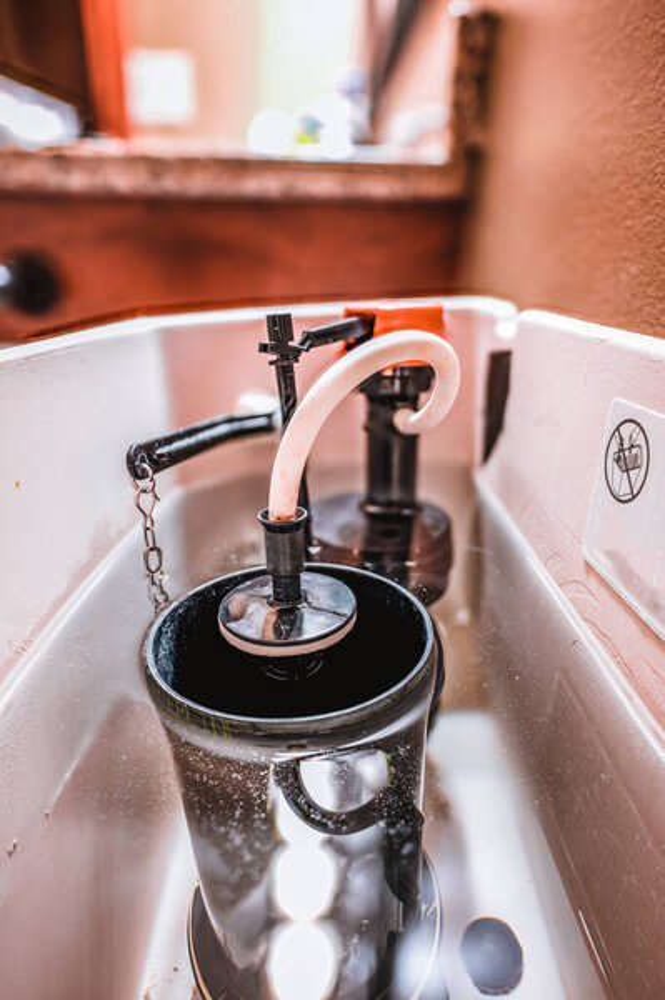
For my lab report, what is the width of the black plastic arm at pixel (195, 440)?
0.014 m
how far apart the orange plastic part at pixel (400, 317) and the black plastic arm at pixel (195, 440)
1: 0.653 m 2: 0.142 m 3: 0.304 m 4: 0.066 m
2
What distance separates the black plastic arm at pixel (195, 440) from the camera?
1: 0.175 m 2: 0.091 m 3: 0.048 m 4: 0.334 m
4
